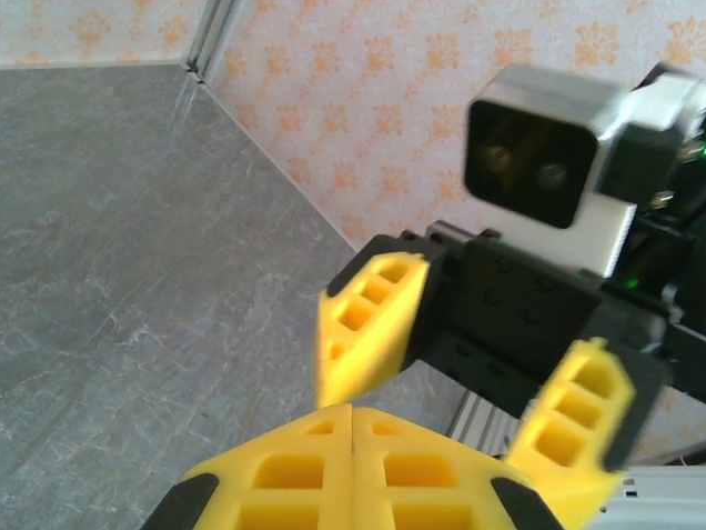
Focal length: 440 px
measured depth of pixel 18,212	426 millimetres
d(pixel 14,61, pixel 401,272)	637 millimetres
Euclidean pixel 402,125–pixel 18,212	502 millimetres
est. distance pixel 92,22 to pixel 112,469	578 millimetres
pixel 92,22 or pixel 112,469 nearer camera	pixel 112,469
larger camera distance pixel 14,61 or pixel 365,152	pixel 365,152
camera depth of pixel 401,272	165 millimetres
